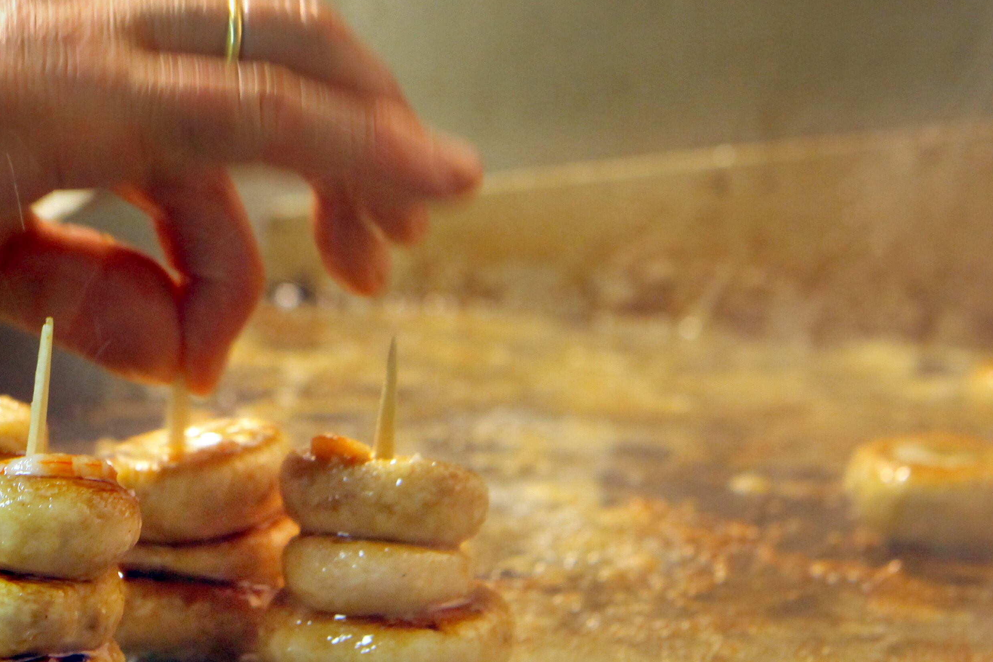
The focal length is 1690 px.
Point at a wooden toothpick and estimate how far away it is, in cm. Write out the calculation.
Pixel: (40, 392)
Edges: (33, 455), (49, 318)
Apparent size = √((49 − 33)² + (455 − 318)²) = 138 px
Actual size ≈ 3.0 cm
Depth = focal length × actual size / apparent size = 1690 × 3.0 / 138 = 36.7 cm
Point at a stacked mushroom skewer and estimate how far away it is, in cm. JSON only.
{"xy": [11, 589], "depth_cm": 36.2}
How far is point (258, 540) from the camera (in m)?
0.43
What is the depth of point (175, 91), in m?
0.37
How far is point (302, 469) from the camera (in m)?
0.41
